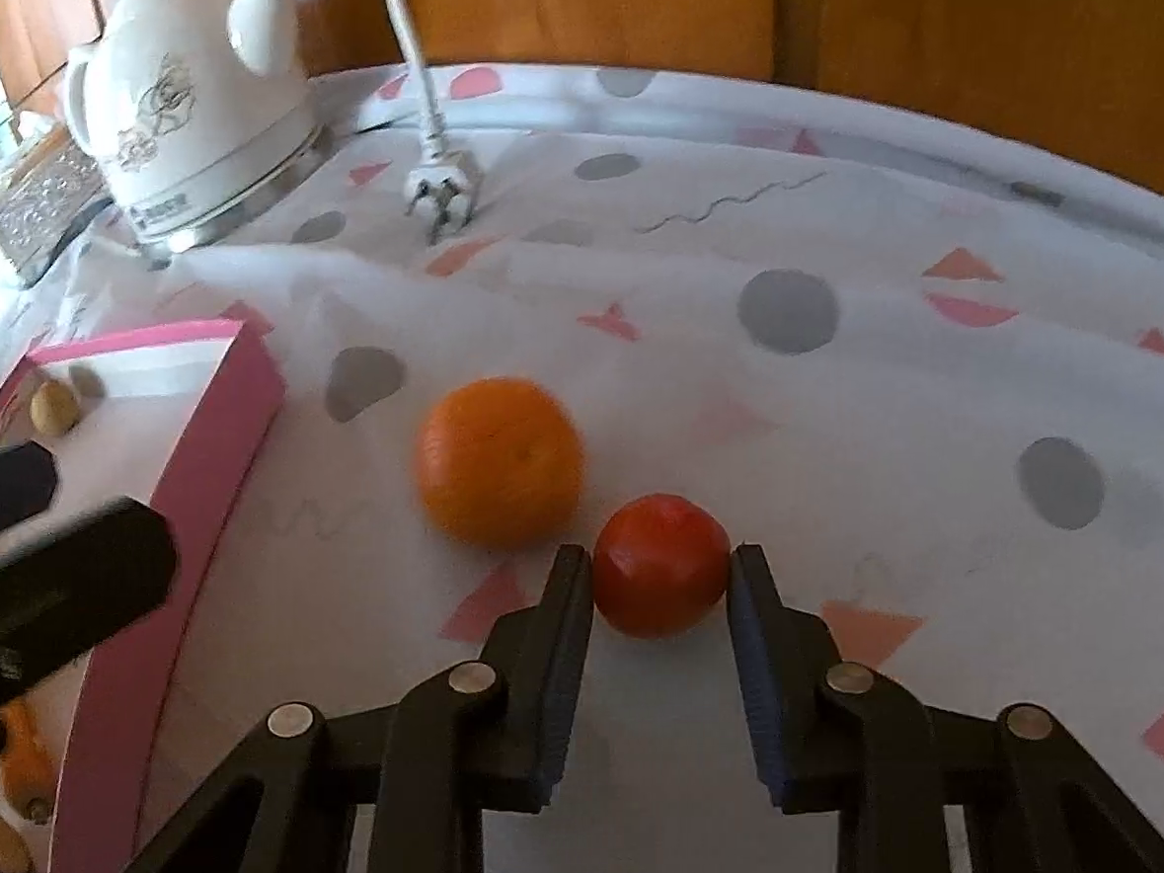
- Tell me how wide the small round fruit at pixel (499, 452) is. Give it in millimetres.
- 39 millimetres
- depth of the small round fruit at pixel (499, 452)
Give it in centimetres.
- 13 centimetres
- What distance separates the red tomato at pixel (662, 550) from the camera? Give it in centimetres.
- 11 centimetres
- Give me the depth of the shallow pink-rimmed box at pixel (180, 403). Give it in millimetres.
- 177 millimetres
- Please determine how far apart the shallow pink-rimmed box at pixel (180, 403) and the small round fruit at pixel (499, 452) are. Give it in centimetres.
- 15 centimetres
